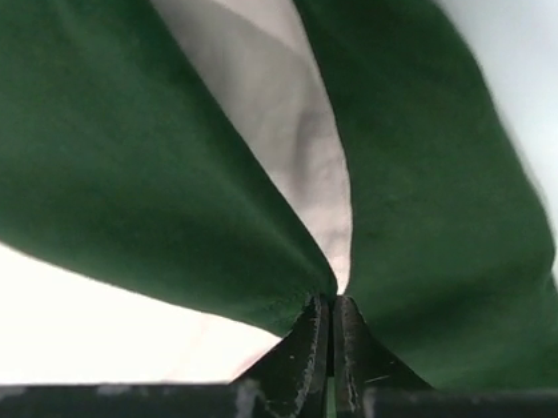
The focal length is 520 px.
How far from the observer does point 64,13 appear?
0.204 metres

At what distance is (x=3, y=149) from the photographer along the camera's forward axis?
266 millimetres

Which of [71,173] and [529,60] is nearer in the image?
[529,60]

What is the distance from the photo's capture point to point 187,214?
258 mm

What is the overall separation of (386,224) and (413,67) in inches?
2.83

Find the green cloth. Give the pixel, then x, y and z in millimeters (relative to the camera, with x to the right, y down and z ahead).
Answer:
(63, 123), at (-97, -38, 245)

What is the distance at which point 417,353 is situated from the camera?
10.53 inches

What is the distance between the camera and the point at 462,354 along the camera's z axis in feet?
0.877

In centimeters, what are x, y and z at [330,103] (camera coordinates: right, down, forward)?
(2.0, -4.1, 20.2)

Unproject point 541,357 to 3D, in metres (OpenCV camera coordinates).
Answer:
(0.143, 0.081, 0.263)

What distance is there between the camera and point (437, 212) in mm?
212

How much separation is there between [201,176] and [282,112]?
0.051 metres

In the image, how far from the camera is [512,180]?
204mm

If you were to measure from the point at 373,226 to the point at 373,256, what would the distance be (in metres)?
0.017

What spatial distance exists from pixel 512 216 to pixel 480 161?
0.108ft

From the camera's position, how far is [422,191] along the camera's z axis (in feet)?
0.682

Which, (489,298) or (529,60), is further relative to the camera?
(489,298)
